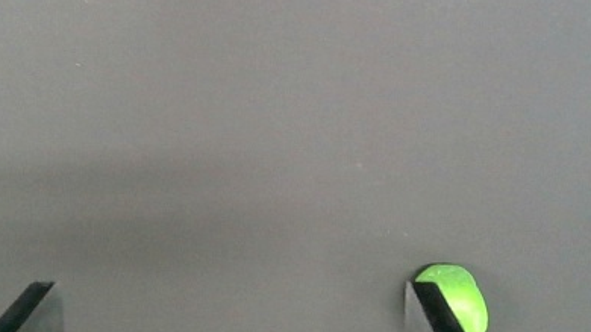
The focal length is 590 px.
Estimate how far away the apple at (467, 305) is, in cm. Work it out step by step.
Real size ≈ 7.4 cm
Opposite edges: (432, 265), (487, 327)
Apparent size = √((487 - 432)² + (327 - 265)²) = 83 px
Depth = focal length × real size / apparent size = 590 × 7.4 / 83 = 52.6 cm
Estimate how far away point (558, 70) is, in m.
0.56
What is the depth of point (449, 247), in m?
0.59
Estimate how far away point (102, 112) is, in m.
0.58
